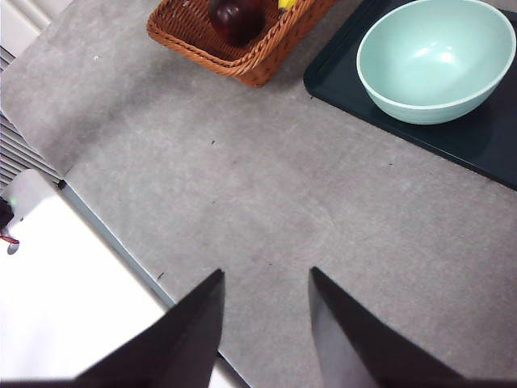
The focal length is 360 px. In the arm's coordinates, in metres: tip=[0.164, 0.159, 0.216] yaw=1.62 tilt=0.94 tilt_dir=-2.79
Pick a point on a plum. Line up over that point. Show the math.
Plum: at (235, 18)
Where the gripper would land: (359, 348)
Error right in the image ≈ -0.091 m
Error up in the image ≈ 0.354 m
Image right, in the arm's axes = (cos(yaw), sin(yaw)) = (cos(1.62), sin(1.62)) = (-0.049, 0.999)
Image up, in the arm's axes = (-sin(yaw), cos(yaw)) = (-0.999, -0.049)
Move = error right · image right + error up · image up = -0.091 · (-0.049, 0.999) + 0.354 · (-0.999, -0.049) = (-0.349, -0.108) m
New position = tip + move = (0.164, 0.159) + (-0.349, -0.108) = (-0.185, 0.051) m
Length of the move = √((-0.349)² + (-0.108)²) = 0.365 m
Lined up to begin with (within 0.02 m)? 0.365 ≥ 0.02, so no
